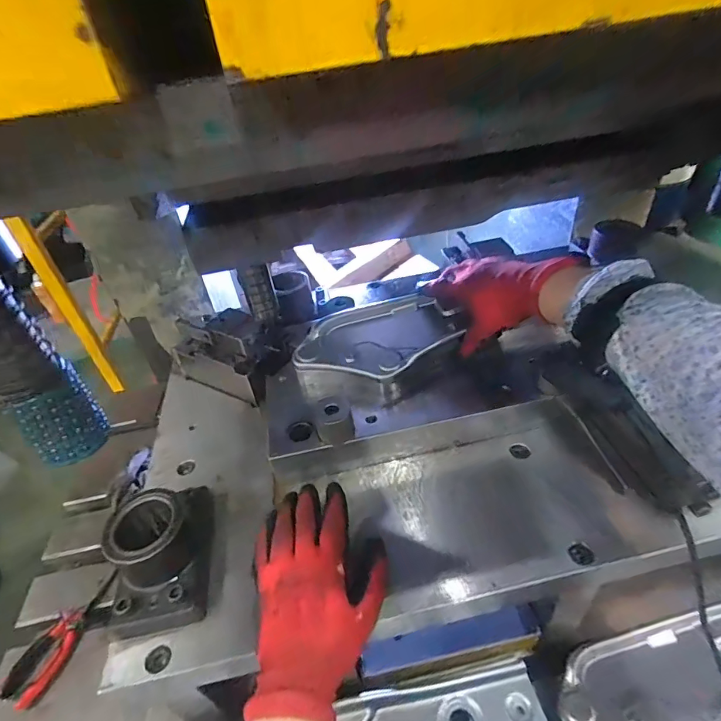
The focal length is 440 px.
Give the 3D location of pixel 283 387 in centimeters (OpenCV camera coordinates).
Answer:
(-9.7, 3.4, 55.9)

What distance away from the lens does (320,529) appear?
39.9 centimetres

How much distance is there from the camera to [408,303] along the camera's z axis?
1.914 feet

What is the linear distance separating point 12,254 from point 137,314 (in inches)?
28.84

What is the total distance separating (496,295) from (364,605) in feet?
1.030

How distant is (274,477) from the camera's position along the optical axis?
1.655 ft

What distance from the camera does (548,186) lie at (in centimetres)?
34.0

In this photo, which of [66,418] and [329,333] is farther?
[329,333]

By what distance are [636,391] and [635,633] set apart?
1.230 ft

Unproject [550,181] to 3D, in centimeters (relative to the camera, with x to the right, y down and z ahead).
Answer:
(14.5, -13.7, 34.1)

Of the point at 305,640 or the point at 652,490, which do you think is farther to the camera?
the point at 652,490

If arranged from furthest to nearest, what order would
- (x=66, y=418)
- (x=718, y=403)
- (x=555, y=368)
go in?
(x=555, y=368) > (x=66, y=418) > (x=718, y=403)

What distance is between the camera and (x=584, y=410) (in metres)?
0.509

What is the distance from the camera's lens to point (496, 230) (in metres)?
1.387

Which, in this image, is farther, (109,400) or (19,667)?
(109,400)

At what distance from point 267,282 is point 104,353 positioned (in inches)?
39.37

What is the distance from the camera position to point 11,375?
0.870ft

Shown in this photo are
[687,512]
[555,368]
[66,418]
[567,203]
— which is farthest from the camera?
[567,203]

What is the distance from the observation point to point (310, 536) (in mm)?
396

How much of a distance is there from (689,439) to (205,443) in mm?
498

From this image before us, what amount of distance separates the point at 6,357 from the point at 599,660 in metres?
0.633

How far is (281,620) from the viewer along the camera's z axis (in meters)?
0.352

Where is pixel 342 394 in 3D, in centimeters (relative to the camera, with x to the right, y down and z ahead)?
(-2.3, 4.2, 54.2)
